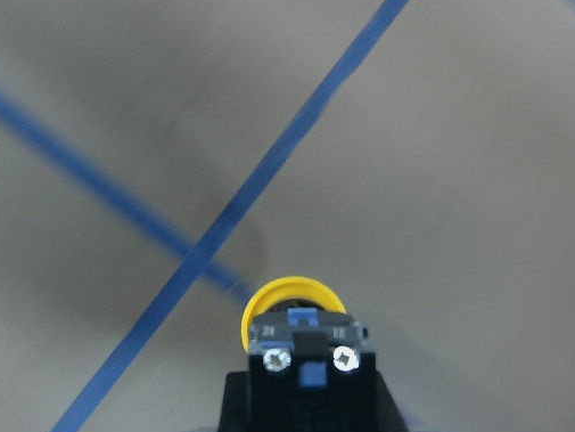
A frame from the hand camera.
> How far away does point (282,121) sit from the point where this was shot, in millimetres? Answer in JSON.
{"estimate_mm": 281}
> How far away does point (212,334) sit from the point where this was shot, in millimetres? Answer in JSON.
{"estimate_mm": 266}
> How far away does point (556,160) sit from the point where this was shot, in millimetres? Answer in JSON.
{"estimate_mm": 322}
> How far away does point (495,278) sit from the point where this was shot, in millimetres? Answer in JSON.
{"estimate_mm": 308}
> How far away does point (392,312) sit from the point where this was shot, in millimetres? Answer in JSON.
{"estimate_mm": 291}
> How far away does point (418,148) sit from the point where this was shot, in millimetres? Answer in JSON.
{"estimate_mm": 300}
